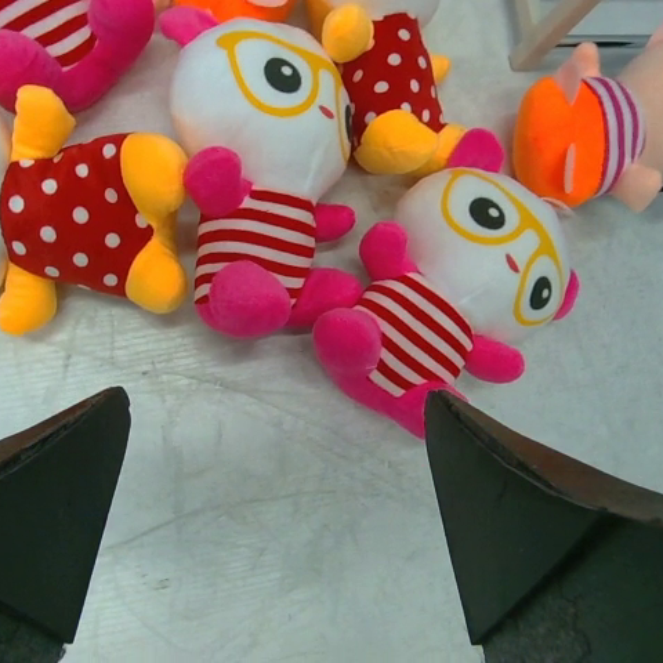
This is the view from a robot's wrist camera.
- If x-coordinates increased from the right edge toward the left edge, would the polka-dot doll located at [402, 134] have a higher x-coordinate than the shelved pink doll located at [71, 47]?
= no
- After trading the spots of the shelved pink doll located at [71, 47] and the polka-dot doll located at [402, 134], which way would the shelved pink doll located at [71, 47] have moved in the picture, right or left?
= right
